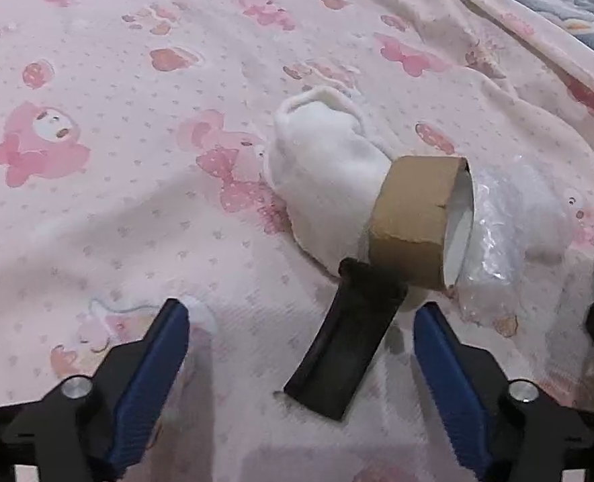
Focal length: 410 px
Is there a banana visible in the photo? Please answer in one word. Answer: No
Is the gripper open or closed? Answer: The gripper is open.
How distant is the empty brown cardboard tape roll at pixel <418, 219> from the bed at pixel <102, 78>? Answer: 0.196 meters
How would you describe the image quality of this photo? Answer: The image is somewhat soft and grainy, although the main objects remain recognisable.
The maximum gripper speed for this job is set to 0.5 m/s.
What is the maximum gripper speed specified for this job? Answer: 0.5 m/s
